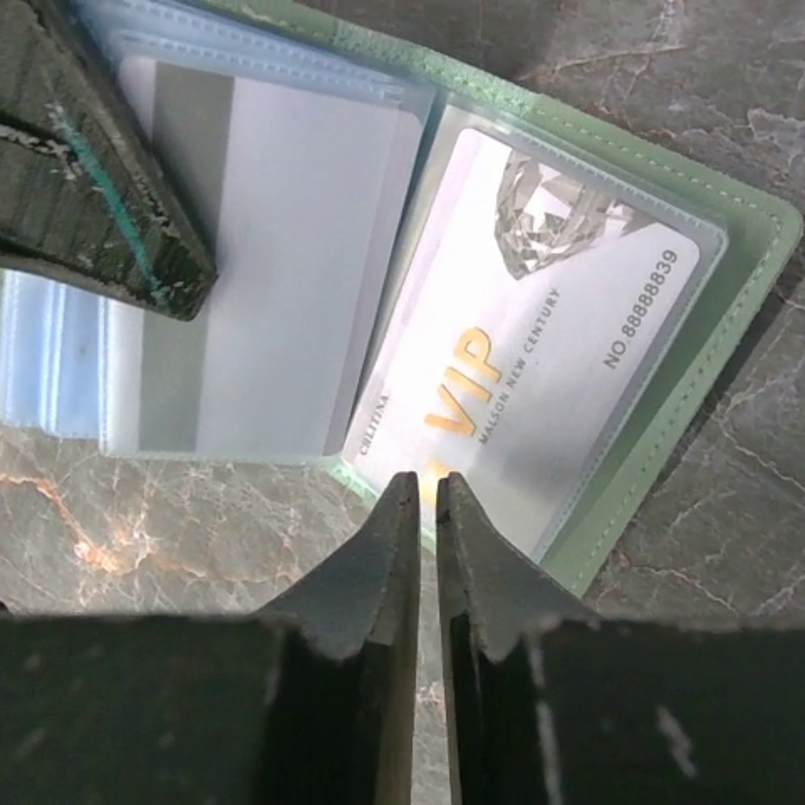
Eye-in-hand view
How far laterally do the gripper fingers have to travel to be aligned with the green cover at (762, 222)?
6.7 cm right.

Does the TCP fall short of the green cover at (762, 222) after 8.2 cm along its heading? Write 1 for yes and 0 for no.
0

